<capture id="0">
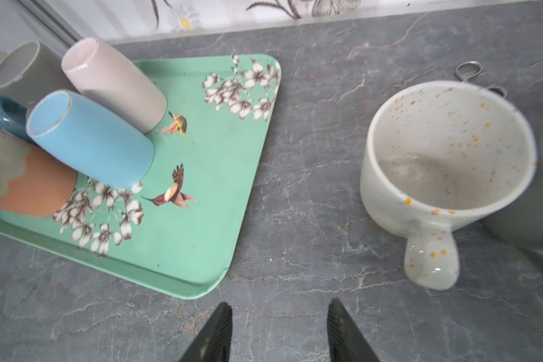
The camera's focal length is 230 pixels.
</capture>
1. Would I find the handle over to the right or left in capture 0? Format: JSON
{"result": "right"}
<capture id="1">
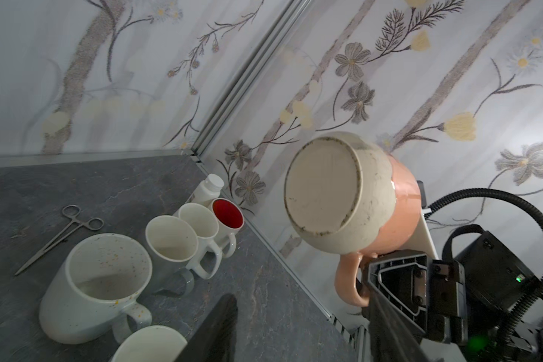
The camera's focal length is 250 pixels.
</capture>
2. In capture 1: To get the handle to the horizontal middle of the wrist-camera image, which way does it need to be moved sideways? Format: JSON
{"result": "right"}
